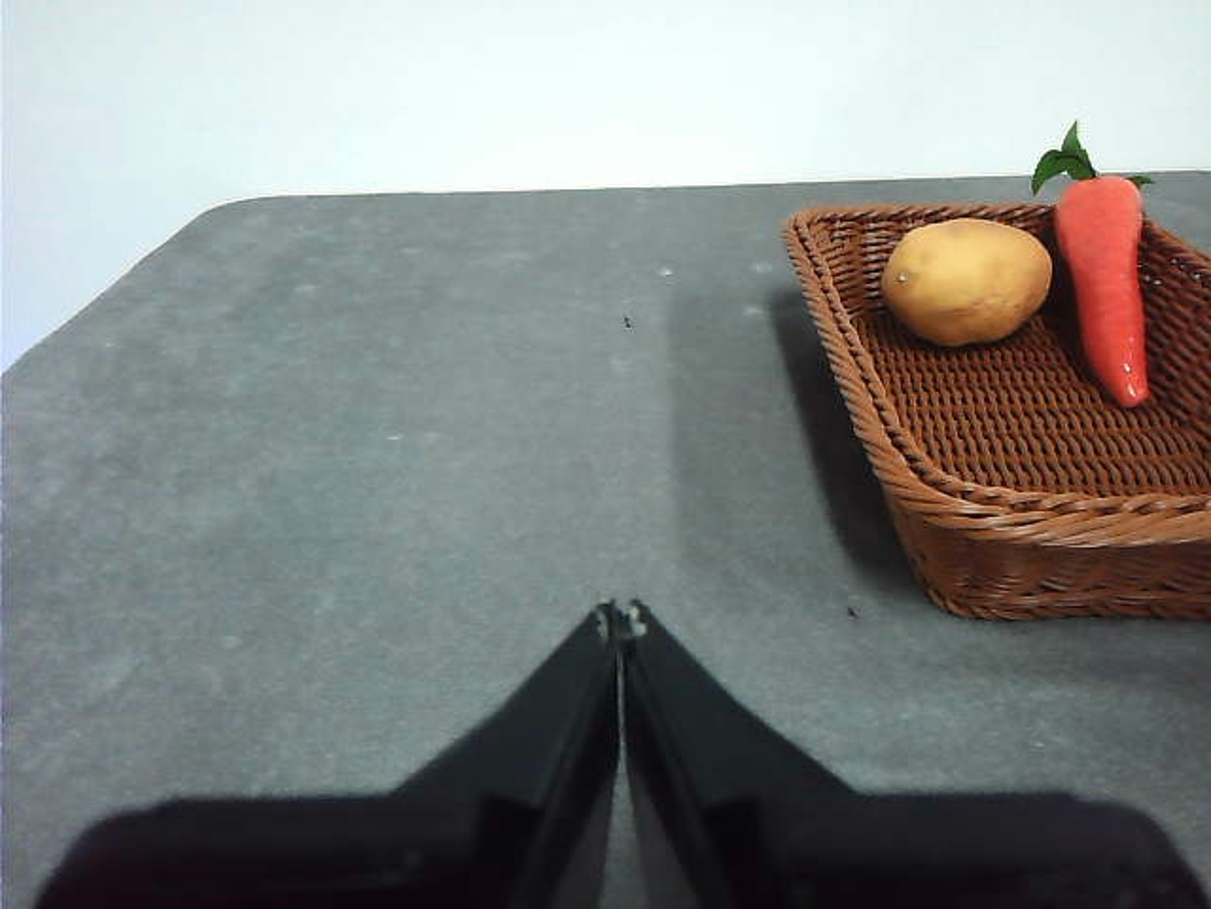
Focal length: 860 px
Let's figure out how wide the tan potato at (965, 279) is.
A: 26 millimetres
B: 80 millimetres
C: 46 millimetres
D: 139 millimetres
B
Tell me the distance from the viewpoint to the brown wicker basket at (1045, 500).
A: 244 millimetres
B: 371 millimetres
A
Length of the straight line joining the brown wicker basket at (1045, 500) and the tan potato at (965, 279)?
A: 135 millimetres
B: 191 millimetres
B
